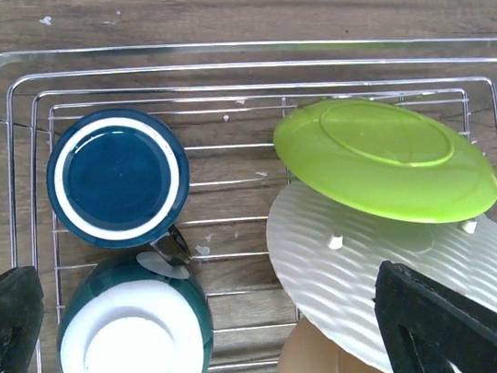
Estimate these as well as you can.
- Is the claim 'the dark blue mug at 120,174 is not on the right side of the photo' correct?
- yes
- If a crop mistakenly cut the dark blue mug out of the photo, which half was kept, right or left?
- right
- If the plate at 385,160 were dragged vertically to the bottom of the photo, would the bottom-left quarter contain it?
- no
